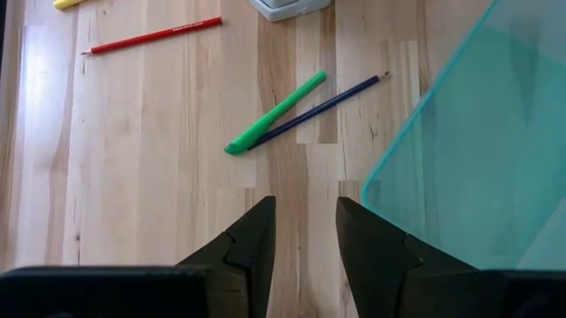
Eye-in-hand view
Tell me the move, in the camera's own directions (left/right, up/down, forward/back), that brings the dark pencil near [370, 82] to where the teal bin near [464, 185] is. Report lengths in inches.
Right 3.7 inches, then down 4.3 inches, then back 0.6 inches.
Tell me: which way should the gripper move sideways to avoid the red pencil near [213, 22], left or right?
Right.
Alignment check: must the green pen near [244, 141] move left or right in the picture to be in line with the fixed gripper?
Right.
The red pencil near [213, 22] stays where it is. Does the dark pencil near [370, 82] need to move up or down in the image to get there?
Up.
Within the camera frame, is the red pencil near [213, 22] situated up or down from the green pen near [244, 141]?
Up.
